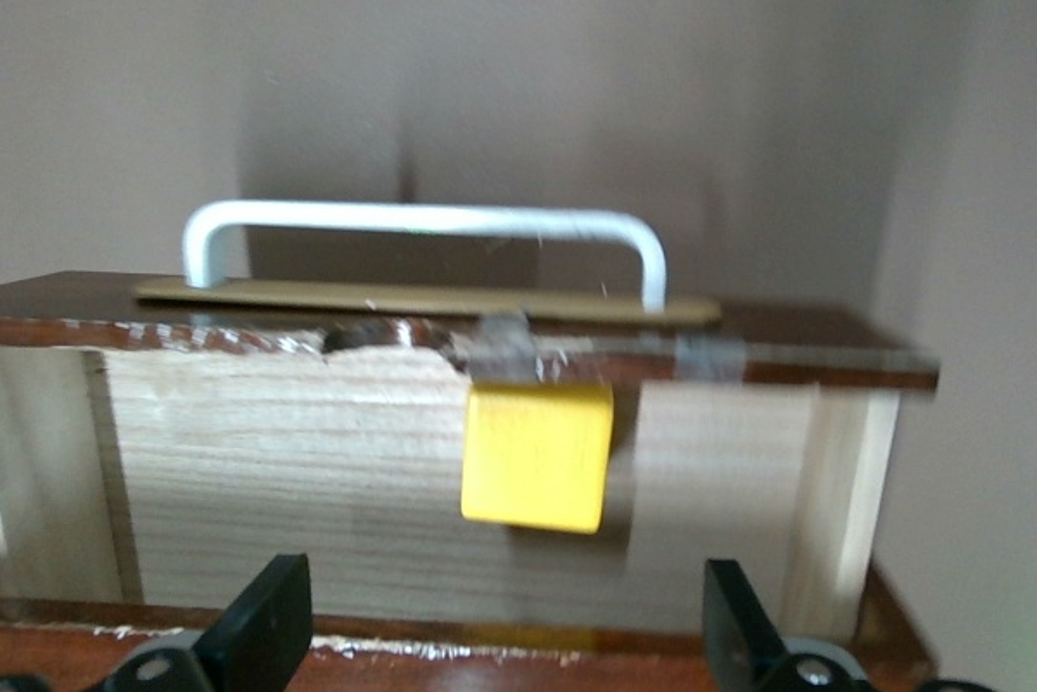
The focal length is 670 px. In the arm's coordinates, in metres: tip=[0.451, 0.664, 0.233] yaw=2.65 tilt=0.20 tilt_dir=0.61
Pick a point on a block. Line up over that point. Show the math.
Block: pixel (538, 455)
Going straight down, the gripper lands at: (541, 450)
Offset right in the image: about -0.001 m
Offset up in the image: about -0.002 m
Image right, in the arm's axes = (cos(yaw), sin(yaw)) = (cos(2.65), sin(2.65)) = (-0.882, 0.472)
Image up, in the arm's axes = (-sin(yaw), cos(yaw)) = (-0.472, -0.882)
Move = offset right * image right + offset up * image up = -0.001 * (-0.882, 0.472) + (-0.002) * (-0.472, -0.882) = (0.002, 0.001) m
New position = tip + move = (0.451, 0.664) + (0.002, 0.001) = (0.453, 0.665) m
Length of the move = sqrt(0.002^2 + 0.001^2) = 0.002 m
Already lined up (within 0.02 m)? 0.002 < 0.02, so yes
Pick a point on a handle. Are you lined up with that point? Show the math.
Handle: pixel (424, 224)
Going straight down, the gripper lands at: (541, 450)
Offset right in the image: about -0.038 m
Offset up in the image: about 0.076 m
Image right, in the arm's axes = (cos(yaw), sin(yaw)) = (cos(2.65), sin(2.65)) = (-0.882, 0.472)
Image up, in the arm's axes = (-sin(yaw), cos(yaw)) = (-0.472, -0.882)
Move = offset right * image right + offset up * image up = -0.038 * (-0.882, 0.472) + 0.076 * (-0.472, -0.882) = (-0.002, -0.085) m
New position = tip + move = (0.451, 0.664) + (-0.002, -0.085) = (0.449, 0.579) m
Length of the move = sqrt((-0.002)^2 + (-0.085)^2) = 0.085 m
Lined up (within 0.02 m)? 0.085 >= 0.02, so no
